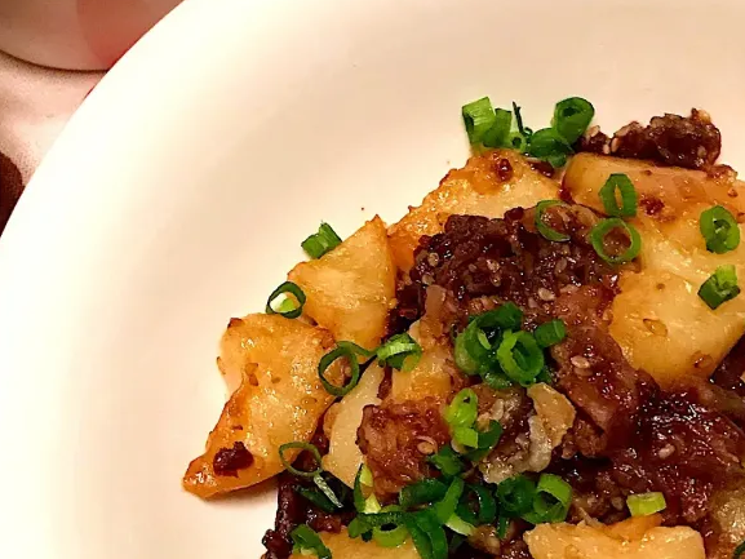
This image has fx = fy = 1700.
<question>Is the camera more than 200 millimetres away from the surface at (438, 283)? Answer yes or no.</question>
<answer>Yes</answer>
<question>how far away is the browned ground beef seen at (663, 141) from the camera in this shot
Answer in mm. No need to be exact. Tell me briefly.</question>
<answer>336 millimetres, roughly.</answer>
<question>Distance from the browned ground beef seen at (663, 141) to the surface at (438, 283), in mm? No need to be exact. Tell me briefly.</question>
<answer>About 56 millimetres.</answer>
